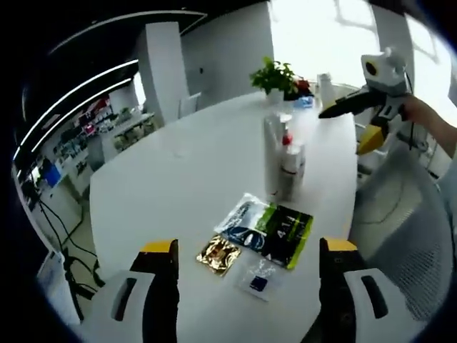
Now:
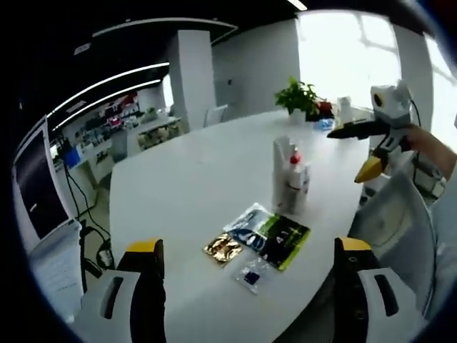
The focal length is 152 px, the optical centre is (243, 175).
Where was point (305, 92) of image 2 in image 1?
[282, 71]
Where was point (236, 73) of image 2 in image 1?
[208, 61]
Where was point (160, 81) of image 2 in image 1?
[131, 79]
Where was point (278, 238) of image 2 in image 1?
[279, 232]
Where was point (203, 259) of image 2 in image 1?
[199, 270]
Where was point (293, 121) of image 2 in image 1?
[271, 102]
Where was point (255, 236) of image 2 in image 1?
[252, 233]
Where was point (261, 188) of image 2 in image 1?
[249, 176]
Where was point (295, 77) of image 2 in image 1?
[270, 57]
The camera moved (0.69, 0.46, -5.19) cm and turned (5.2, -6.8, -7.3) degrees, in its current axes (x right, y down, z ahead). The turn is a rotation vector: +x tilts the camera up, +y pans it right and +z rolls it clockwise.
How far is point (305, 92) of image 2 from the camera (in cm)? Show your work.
In image 1: (282, 71)
Lens distortion: too large to triangulate
Estimated depth ~ 97.1 cm
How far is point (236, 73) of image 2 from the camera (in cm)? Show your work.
In image 1: (208, 61)
Lens distortion: too large to triangulate
Estimated depth ~ 261.9 cm
